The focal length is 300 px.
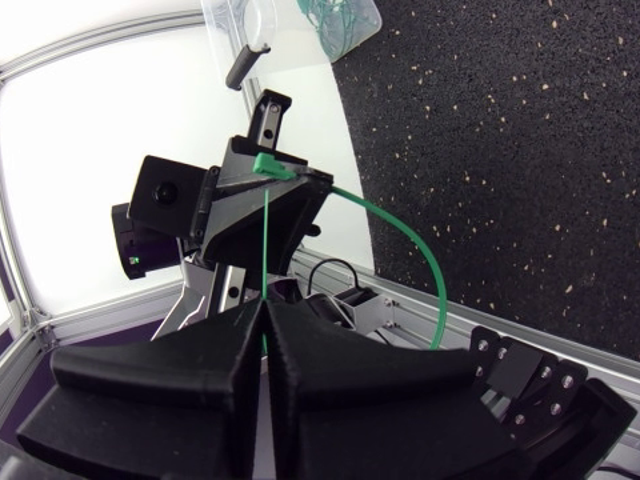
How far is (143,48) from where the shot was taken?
22.78 inches

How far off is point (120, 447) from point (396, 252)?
444mm

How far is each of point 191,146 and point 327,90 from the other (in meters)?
0.400

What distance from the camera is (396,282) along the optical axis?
0.466 metres

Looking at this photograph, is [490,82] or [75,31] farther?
[75,31]

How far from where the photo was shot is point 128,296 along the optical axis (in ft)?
2.100

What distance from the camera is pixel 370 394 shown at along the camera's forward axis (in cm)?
4.2

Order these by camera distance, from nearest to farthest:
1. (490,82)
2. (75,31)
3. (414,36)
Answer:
(490,82) < (414,36) < (75,31)

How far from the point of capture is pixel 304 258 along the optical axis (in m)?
0.709

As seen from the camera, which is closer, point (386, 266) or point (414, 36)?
point (414, 36)

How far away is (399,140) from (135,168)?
2.015ft

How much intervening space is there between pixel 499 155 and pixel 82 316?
870 mm

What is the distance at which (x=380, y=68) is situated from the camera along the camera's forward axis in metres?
0.346

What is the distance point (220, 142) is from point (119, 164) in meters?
0.271

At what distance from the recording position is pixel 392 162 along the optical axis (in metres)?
0.398

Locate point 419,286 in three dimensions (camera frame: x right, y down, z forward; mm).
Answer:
(146, 67, 423)

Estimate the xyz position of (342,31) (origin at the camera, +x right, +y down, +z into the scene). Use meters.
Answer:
(0.035, -0.235, 0.286)

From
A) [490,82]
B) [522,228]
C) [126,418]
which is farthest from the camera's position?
[522,228]

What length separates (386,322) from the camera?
1.539 ft

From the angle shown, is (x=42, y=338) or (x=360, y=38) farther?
(x=42, y=338)

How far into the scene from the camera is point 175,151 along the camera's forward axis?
2.208 ft

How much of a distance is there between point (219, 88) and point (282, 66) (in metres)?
0.454

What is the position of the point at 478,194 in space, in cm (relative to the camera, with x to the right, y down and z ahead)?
(17.3, -4.6, 29.4)
